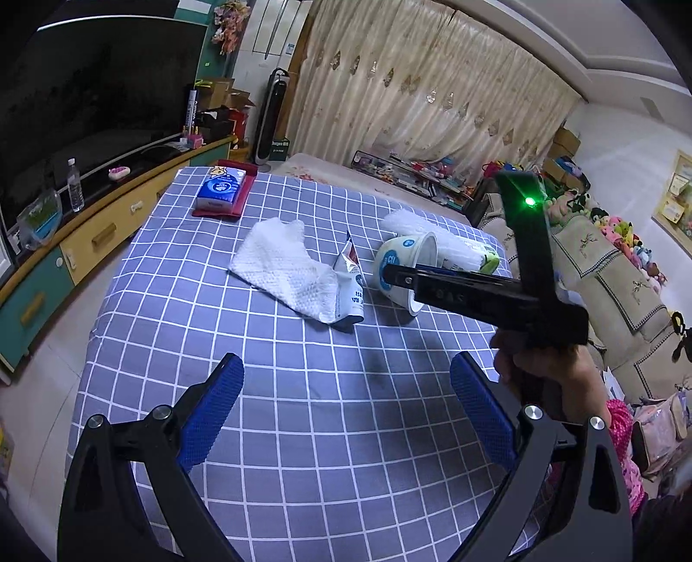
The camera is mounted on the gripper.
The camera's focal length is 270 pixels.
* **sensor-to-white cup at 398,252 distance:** 26.3cm.
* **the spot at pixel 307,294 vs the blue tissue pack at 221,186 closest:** The spot at pixel 307,294.
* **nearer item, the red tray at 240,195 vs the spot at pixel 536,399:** The spot at pixel 536,399.
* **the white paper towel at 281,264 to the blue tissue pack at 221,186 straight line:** 15.6cm.
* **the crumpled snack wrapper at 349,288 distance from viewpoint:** 26.4cm.
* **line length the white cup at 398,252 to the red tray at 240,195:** 24.3cm.
